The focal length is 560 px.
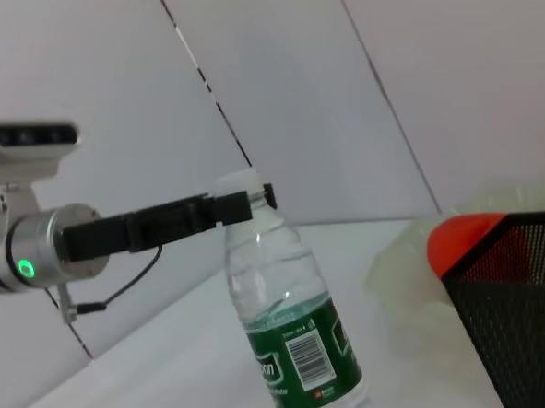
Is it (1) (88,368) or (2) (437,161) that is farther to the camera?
(1) (88,368)

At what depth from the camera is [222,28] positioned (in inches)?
34.48

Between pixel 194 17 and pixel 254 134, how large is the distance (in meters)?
0.215

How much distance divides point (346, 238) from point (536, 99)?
1.184ft

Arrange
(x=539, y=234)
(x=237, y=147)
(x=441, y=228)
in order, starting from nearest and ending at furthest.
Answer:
(x=539, y=234), (x=441, y=228), (x=237, y=147)

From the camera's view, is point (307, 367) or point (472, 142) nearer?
point (307, 367)

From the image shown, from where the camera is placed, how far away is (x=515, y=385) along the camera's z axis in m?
0.318

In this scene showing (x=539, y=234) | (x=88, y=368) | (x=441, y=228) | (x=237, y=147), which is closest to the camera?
(x=539, y=234)

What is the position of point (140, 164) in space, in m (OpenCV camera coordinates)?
(-0.224, -0.067, 0.951)

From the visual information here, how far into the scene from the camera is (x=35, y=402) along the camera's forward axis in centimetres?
86.1

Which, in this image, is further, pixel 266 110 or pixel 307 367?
pixel 266 110

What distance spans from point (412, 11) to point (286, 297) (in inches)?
14.50

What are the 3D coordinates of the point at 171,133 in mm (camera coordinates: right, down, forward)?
(-177, -124, 978)

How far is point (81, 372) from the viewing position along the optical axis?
0.875 meters

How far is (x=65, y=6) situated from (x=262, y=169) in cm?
41.5

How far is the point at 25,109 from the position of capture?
86.6 cm

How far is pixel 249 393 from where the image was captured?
1.809ft

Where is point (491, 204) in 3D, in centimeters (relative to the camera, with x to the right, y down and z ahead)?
(22.4, 0.0, 57.3)

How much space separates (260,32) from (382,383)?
53.9cm

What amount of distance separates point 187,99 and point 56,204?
0.285 meters

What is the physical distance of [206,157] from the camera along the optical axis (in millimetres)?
1009

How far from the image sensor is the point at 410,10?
593 millimetres

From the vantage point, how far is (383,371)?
0.470m
